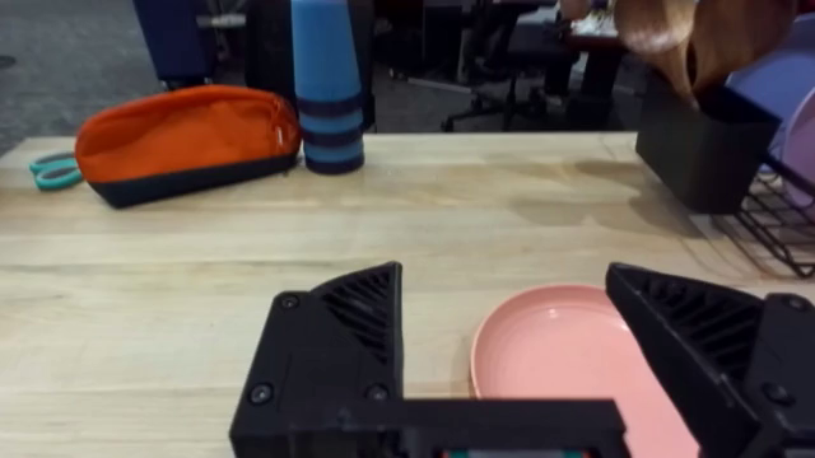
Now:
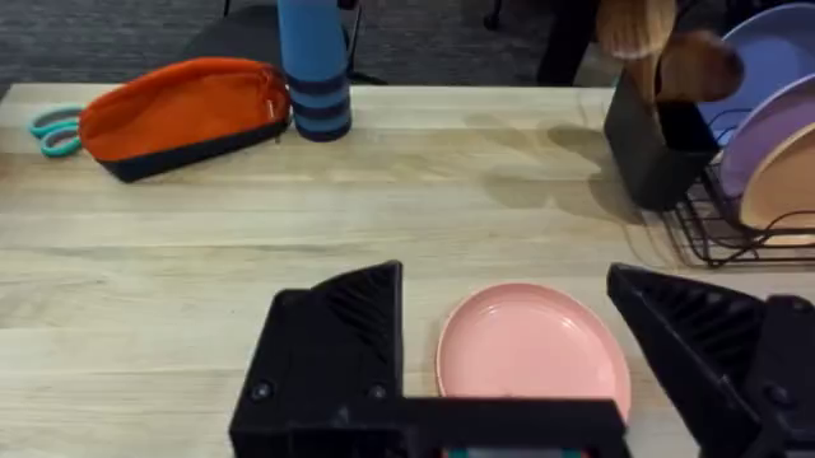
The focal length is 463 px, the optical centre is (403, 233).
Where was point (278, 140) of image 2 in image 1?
[286, 175]
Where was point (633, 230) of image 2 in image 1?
[693, 244]
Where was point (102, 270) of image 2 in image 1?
[66, 285]
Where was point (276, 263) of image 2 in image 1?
[271, 278]
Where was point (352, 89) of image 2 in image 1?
[366, 136]
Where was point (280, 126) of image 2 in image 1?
[289, 162]
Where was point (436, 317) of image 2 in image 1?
[466, 330]
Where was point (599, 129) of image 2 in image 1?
[630, 160]
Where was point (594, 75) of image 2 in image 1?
hidden
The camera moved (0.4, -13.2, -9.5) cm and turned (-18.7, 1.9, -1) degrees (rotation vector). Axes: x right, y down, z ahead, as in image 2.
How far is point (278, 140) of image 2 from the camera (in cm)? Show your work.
Match in image 1: (286, 175)
Lens distortion: small
With the camera's turn undone = (286, 175) rotated by (18.7, -1.9, 1) degrees = (259, 5)
Disparity in y = 5 - 140 = -135 px
Pixels from centre = 5 - 233 = -228 px
Depth = (focal length × move down - pixels from centre × move ahead) / disparity = (463 × (-13.2) - (-228) × (-9.5)) / (-135) = (-6111.6 - 2166) / (-135) = -8277.6 / (-135) = 61.3 cm
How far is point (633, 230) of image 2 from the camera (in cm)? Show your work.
Match in image 1: (693, 244)
Lens distortion: small
With the camera's turn undone = (693, 244) rotated by (18.7, -1.9, 1) degrees = (685, 95)
Disparity in y = 95 - 230 = -135 px
Pixels from centre = 95 - 233 = -138 px
Depth = (focal length × move down - pixels from centre × move ahead) / disparity = (463 × (-13.2) - (-138) × (-9.5)) / (-135) = (-6111.6 - 1311) / (-135) = -7422.6 / (-135) = 55.0 cm
